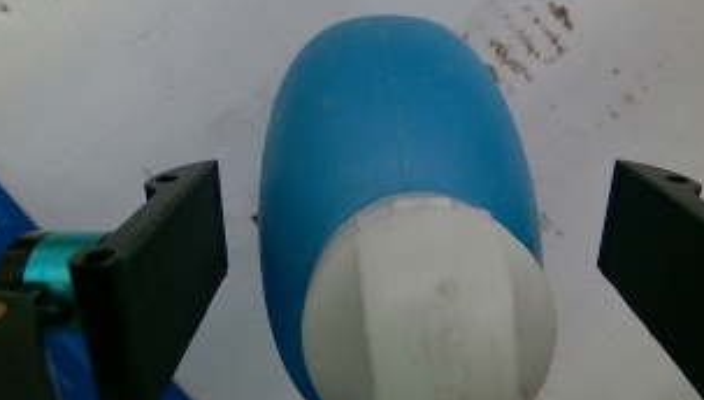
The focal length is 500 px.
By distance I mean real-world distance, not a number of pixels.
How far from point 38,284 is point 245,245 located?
0.572 feet

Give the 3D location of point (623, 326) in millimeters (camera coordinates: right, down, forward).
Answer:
(142, 66, 260)

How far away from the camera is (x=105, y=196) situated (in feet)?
0.811

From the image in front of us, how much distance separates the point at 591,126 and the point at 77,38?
254mm

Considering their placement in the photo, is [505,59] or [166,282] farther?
[505,59]

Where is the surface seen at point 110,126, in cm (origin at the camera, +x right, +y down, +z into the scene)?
(-11.6, -3.5, 24.3)

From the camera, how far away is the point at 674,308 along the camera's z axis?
8.4 centimetres

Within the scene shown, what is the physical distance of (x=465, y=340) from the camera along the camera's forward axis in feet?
0.189

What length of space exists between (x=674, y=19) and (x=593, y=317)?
0.156m

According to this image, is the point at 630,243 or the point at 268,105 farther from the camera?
the point at 268,105

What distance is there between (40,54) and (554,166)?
0.255 m

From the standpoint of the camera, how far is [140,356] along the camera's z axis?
0.074 m

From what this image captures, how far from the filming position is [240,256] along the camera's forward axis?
0.824 feet

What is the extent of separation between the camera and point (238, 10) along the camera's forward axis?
0.780 feet

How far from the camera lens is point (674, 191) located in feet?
0.280

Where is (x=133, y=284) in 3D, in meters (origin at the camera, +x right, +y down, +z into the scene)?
(-0.031, 0.012, 0.072)

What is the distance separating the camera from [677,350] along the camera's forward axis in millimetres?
84

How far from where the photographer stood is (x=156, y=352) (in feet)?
0.262

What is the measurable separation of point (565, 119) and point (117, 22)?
0.731 ft

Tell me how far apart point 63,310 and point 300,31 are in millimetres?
190
